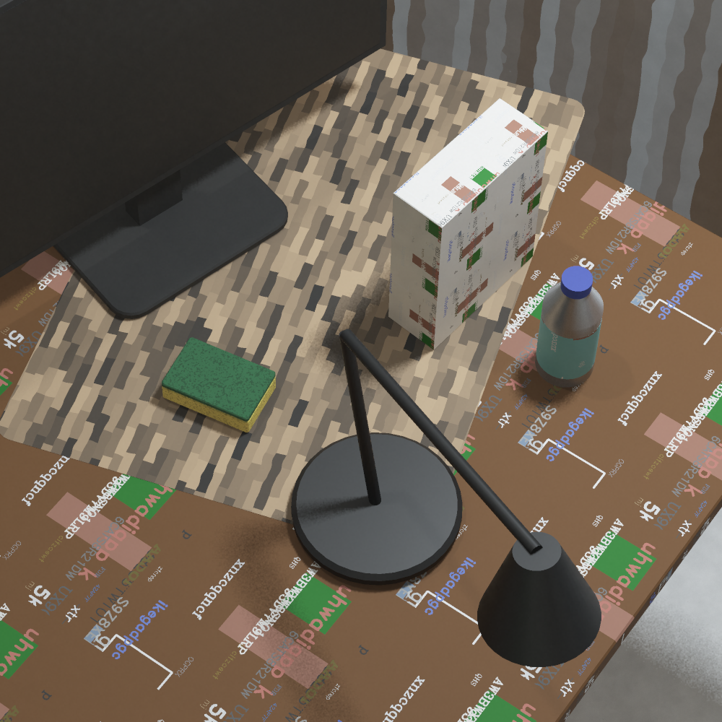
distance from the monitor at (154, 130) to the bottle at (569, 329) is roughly 0.45 m
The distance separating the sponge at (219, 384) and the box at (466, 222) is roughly 0.30 m.
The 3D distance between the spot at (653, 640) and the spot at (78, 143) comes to 1.15 m.
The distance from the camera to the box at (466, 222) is 2.24 m.
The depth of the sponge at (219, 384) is 2.32 m.
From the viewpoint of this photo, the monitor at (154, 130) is 2.33 m away.
